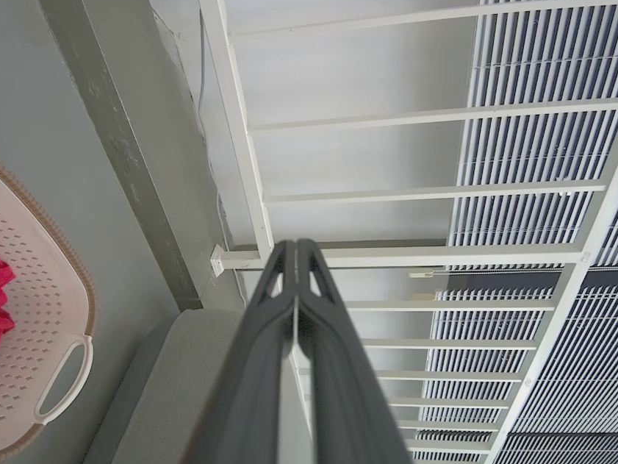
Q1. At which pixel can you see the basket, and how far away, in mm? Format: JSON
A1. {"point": [40, 273], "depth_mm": 421}

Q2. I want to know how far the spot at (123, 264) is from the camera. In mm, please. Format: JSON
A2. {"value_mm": 717}

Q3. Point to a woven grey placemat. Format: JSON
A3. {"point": null}

